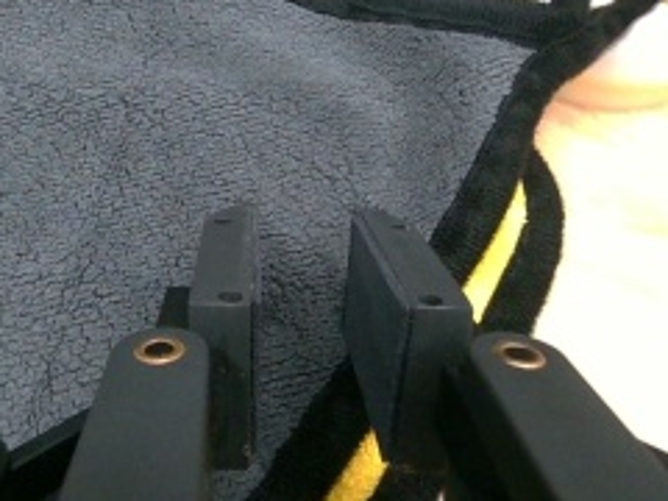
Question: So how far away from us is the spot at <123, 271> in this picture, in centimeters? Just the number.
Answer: 9.5

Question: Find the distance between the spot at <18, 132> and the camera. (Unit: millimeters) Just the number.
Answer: 106

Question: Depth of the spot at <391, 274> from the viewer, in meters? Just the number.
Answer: 0.080

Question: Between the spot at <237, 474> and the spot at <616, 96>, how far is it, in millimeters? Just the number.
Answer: 124

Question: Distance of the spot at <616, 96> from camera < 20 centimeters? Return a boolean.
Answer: True

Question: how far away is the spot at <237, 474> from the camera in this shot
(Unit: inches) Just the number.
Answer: 3.3

